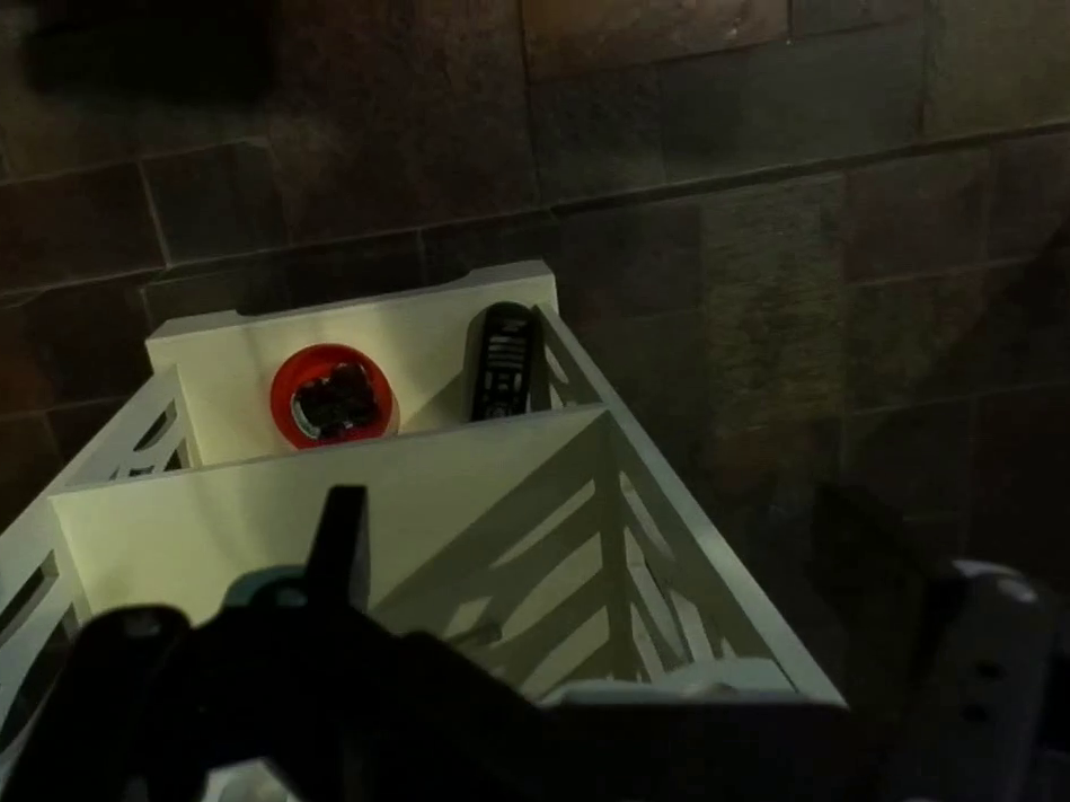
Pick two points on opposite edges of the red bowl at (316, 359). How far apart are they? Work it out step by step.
Actual size ≈ 11.7 cm
Edges: (270, 403), (388, 384)
Apparent size = √((388 - 270)² + (403 - 384)²) = 120 px
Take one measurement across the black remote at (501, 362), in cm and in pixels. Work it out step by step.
Actual size ≈ 5.6 cm
Edges: (476, 360), (533, 366)
Apparent size = √((533 - 476)² + (366 - 360)²) = 57 px
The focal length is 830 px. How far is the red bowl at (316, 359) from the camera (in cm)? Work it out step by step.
Distance = focal length · actual size / apparent size = 830 · 11.7 / 120 = 80.9 cm
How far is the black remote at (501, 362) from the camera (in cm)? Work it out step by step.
Distance = focal length · actual size / apparent size = 830 · 5.6 / 57 = 81.5 cm
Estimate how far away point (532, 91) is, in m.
0.943
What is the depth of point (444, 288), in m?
0.835
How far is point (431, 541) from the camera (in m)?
0.566
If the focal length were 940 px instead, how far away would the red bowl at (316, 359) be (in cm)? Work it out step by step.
Distance = focal length · actual size / apparent size = 940 · 11.7 / 120 = 91.7 cm
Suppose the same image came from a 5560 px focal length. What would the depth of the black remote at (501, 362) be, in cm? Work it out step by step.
Distance = focal length · actual size / apparent size = 5560 · 5.6 / 57 = 546.2 cm
